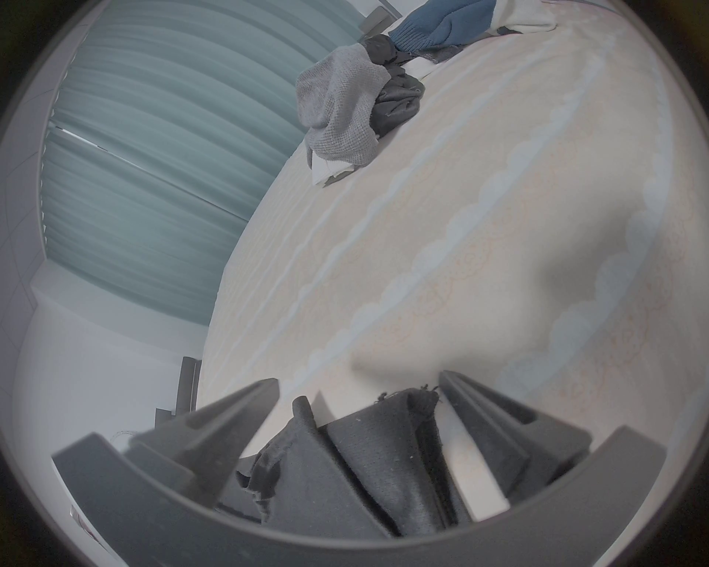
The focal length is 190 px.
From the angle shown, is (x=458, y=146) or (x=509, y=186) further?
(x=458, y=146)

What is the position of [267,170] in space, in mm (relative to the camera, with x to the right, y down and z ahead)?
(-597, -776, 1129)

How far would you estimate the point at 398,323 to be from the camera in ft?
0.350

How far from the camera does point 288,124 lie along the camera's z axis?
0.964 metres

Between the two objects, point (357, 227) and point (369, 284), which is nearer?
point (369, 284)

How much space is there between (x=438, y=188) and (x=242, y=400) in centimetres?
16.4

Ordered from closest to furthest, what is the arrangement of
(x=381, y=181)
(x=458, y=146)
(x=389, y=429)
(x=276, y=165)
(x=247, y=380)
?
(x=389, y=429) → (x=458, y=146) → (x=381, y=181) → (x=247, y=380) → (x=276, y=165)

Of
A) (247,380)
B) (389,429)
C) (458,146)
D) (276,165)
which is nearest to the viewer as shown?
(389,429)

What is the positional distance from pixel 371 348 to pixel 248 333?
0.272 m

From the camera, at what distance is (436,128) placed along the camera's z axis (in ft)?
0.451

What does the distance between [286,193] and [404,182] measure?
427mm

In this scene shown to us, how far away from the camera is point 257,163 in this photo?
1.079 m

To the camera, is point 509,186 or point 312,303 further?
point 312,303

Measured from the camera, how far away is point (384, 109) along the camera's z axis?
0.171m

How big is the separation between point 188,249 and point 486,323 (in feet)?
6.421

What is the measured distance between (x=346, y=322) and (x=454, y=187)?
11.9 cm

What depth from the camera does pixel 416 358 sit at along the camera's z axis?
0.092 metres

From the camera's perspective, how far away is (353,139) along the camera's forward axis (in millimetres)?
170

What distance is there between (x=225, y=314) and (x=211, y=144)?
117.9 cm

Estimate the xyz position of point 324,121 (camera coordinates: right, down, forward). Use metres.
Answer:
(-0.036, -0.193, 0.184)

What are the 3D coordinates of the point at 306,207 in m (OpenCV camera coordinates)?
(-0.078, -0.124, 0.294)

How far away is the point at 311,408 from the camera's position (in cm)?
13.0

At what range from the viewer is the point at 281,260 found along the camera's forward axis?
288 millimetres
